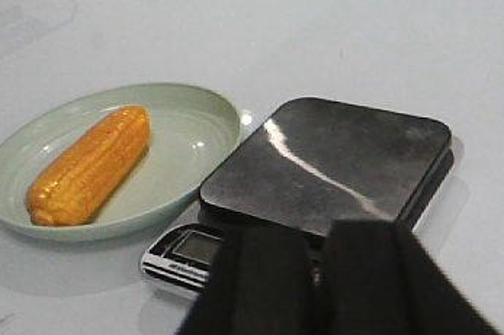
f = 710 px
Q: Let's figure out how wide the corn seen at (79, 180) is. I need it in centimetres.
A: Just about 4.5 cm.
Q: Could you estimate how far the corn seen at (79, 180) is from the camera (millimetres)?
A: About 490 mm from the camera.
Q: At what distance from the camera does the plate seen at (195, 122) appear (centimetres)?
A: Approximately 60.1 cm.
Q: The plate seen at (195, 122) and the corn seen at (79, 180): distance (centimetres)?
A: ~13.2 cm
